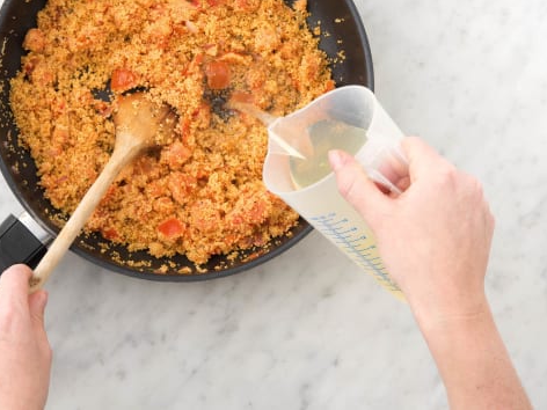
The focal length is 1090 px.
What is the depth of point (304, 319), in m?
0.814
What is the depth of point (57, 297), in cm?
80.9
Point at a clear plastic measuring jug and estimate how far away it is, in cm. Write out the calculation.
Location: (318, 181)
Endpoints: (320, 97), (396, 297)
Size in pixels = √((396 - 320)² + (297 - 97)²) = 214 px
Actual size ≈ 13.3 cm
Distance = focal length · actual size / size in pixels = 1090 · 13.3 / 214 = 67.7 cm
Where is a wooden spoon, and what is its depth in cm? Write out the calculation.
Location: (126, 148)
Endpoints: (29, 290), (154, 104)
Size in pixels = √((154 - 29)² + (290 - 104)²) = 224 px
Actual size ≈ 15.9 cm
Distance = focal length · actual size / size in pixels = 1090 · 15.9 / 224 = 77.4 cm
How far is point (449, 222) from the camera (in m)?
0.628
